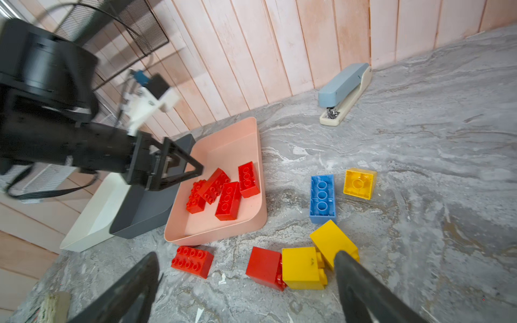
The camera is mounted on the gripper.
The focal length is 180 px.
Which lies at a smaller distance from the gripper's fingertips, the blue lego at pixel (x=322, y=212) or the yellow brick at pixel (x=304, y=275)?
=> the yellow brick
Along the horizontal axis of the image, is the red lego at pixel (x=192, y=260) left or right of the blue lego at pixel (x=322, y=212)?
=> left
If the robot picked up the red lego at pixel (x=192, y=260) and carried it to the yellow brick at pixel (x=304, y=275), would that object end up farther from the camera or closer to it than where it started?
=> closer
